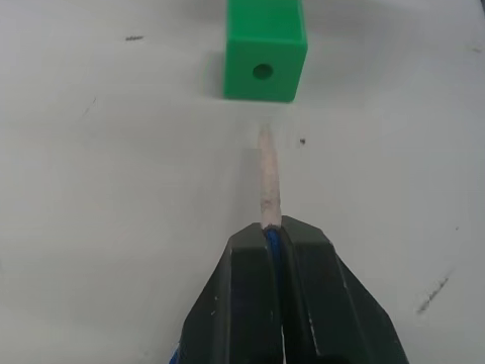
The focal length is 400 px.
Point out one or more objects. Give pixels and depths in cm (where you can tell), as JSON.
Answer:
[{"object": "green block", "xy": [263, 47], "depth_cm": 13.8}, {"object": "lace", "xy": [265, 181]}]

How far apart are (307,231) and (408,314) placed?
5.6 cm

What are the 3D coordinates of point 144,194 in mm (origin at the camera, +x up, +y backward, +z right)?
(-4, -133, -33)

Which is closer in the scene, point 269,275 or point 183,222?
point 269,275

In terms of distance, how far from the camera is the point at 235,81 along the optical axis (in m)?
0.149

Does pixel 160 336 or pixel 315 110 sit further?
pixel 315 110

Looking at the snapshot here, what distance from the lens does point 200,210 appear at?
13.1cm

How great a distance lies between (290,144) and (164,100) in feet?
0.175

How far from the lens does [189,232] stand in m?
0.126

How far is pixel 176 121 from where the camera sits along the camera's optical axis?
15.4 cm

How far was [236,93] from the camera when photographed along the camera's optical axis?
0.154 meters

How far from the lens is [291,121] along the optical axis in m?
0.157

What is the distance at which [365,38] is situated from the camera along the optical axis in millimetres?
189

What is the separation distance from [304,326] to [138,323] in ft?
0.212

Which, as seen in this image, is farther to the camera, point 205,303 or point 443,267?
point 443,267

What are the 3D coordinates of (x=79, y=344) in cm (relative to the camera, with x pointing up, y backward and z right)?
(-4.5, -10.6, -4.5)

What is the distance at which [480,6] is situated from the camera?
21.4 cm

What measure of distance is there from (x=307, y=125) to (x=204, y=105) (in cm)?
4.1
